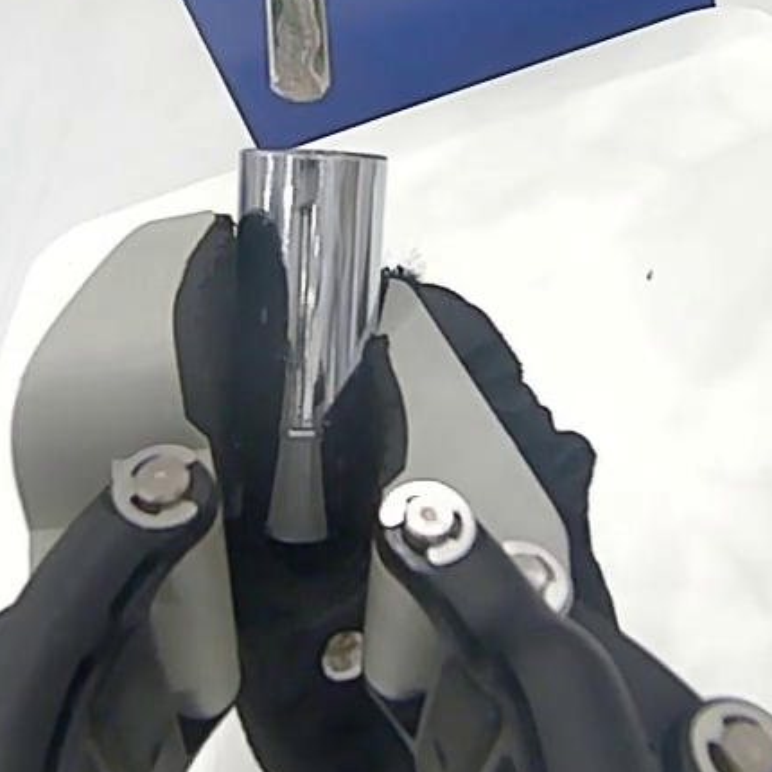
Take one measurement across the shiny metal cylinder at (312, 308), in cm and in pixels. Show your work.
Physical size ~ 4.6 cm
Endpoints: (312, 151), (312, 541)
Size in the image = 541 - 151 = 390 px
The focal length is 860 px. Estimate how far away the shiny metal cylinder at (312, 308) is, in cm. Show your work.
Distance from the camera = focal length * physical size / size in the image = 860 * 4.6 / 390 = 10.1 cm
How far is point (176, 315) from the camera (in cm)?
9.2
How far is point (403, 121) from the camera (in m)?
0.664
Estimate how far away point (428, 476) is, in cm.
9.0
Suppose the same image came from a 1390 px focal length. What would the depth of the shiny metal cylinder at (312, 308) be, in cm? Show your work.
Distance from the camera = focal length * physical size / size in the image = 1390 * 4.6 / 390 = 16.4 cm
